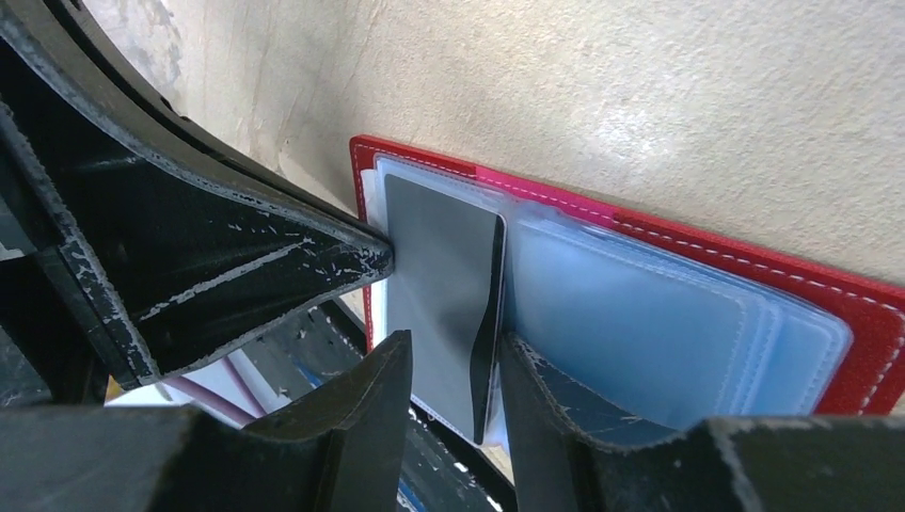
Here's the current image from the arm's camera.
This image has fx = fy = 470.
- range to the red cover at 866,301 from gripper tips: 10.1 cm
